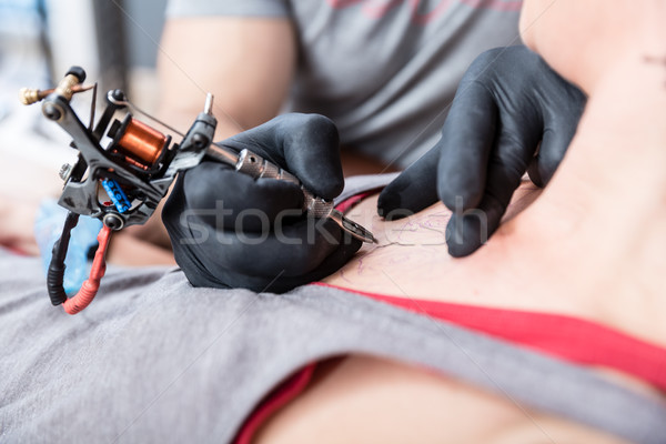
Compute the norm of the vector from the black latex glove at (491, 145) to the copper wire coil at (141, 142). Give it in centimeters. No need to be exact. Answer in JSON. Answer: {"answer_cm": 21}
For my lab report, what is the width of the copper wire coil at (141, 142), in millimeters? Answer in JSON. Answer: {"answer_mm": 24}
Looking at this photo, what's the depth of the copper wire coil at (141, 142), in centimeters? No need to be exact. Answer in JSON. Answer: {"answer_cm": 44}
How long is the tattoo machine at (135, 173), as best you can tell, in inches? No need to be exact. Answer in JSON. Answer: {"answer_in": 7}
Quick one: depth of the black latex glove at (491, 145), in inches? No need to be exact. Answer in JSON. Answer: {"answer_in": 18}
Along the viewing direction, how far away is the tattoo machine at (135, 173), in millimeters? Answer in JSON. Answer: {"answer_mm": 444}
